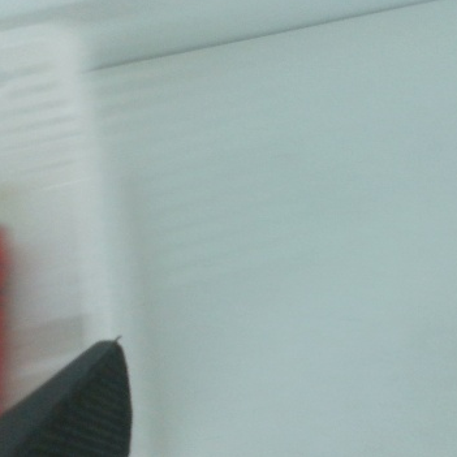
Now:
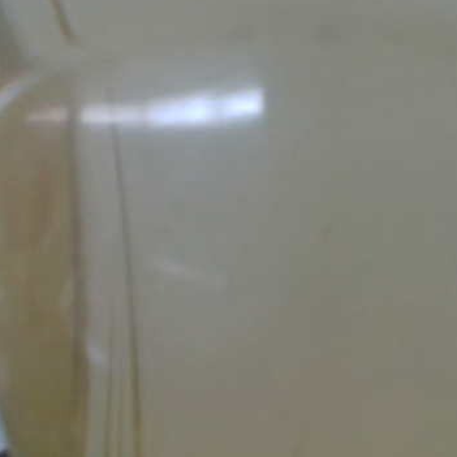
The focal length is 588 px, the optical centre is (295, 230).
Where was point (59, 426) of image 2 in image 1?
on the gripper
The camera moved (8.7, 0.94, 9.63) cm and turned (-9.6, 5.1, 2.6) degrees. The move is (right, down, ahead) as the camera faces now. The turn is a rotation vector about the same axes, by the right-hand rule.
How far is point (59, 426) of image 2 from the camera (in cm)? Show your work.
In image 1: it moves with the camera, so can't triangulate
Depth ~ 8.3 cm
